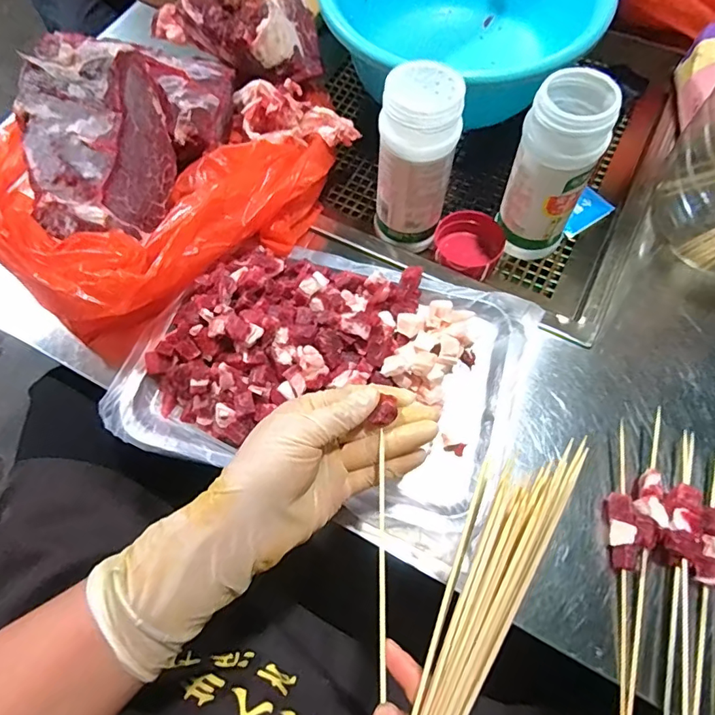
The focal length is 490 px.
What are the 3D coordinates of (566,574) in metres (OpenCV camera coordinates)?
(0.149, 0.155, 0.349)

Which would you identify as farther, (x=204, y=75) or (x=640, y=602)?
(x=204, y=75)

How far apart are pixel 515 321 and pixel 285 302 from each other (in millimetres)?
193

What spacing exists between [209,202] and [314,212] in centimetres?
11.8

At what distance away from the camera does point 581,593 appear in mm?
345

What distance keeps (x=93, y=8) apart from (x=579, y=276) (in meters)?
0.80

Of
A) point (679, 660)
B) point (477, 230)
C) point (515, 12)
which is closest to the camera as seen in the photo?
point (679, 660)

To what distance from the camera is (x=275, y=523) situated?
267mm

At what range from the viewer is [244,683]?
420mm

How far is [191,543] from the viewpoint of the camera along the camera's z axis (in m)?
0.26

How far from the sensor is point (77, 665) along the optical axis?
24.7 cm

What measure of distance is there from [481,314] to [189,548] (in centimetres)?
29.3

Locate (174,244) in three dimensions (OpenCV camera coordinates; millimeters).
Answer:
(-147, -91, 392)

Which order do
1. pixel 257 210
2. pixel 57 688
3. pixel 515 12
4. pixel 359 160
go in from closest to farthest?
pixel 57 688 < pixel 257 210 < pixel 359 160 < pixel 515 12

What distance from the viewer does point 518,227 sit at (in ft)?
1.46

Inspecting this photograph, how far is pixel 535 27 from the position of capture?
0.61 meters

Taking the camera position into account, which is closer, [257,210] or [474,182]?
[257,210]

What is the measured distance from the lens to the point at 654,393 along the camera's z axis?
0.40m

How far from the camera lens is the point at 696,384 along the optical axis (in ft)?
1.33

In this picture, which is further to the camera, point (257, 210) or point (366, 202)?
point (366, 202)

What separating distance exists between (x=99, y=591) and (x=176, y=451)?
0.442 feet

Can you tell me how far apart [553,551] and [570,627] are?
4.9 centimetres

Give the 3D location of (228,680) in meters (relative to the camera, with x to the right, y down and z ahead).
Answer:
(-0.111, 0.278, 0.422)
